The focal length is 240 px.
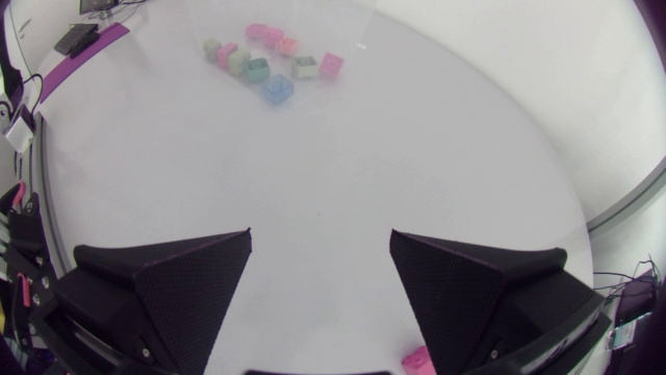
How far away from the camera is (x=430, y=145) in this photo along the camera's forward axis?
0.311 m

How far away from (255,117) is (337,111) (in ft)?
0.360

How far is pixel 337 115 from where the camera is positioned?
310 millimetres

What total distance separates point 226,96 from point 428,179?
0.294 m

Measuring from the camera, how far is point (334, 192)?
0.250 m

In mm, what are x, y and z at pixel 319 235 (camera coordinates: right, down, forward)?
(-3, 58, 224)

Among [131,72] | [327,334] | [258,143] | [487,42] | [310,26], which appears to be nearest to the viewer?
[327,334]

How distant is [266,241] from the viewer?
213 mm

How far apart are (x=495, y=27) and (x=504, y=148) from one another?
35.3cm

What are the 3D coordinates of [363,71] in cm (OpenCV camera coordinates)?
(6.9, -18.0, 37.8)

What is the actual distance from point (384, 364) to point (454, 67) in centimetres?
60.2

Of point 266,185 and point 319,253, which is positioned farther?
point 266,185

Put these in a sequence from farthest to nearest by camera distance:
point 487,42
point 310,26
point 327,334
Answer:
1. point 487,42
2. point 310,26
3. point 327,334

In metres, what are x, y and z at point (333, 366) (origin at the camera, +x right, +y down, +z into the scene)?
(0.009, 0.169, 0.160)

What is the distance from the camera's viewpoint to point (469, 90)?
1.409ft

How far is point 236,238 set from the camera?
89 millimetres

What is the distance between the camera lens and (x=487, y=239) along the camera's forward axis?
0.248 m

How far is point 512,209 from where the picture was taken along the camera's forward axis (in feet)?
0.917

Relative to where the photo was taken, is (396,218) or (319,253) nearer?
(319,253)

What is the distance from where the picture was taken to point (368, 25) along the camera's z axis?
1.657 ft

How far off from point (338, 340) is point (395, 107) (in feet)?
1.034

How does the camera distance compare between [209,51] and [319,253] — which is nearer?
[319,253]

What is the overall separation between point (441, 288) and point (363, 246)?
0.545 ft
